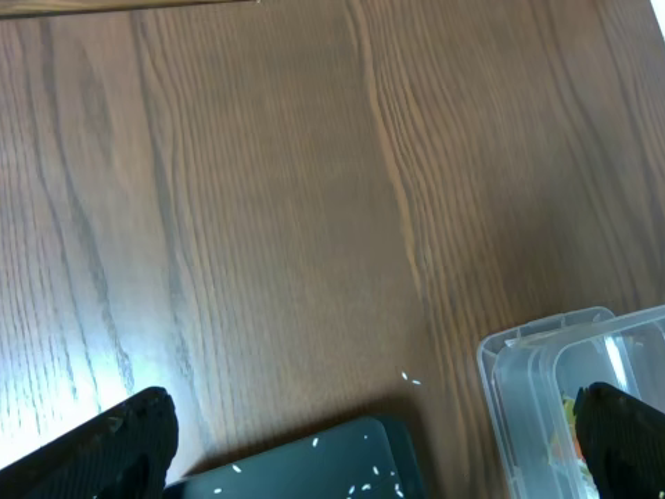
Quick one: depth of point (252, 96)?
Maybe 40.5 centimeters.
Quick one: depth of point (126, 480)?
Maybe 8.5 centimeters.
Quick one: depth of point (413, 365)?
Maybe 37.4 centimeters.
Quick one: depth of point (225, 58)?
Maybe 40.9 centimeters.
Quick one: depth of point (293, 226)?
Maybe 38.6 centimeters.
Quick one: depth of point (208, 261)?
Maybe 37.4 centimeters.
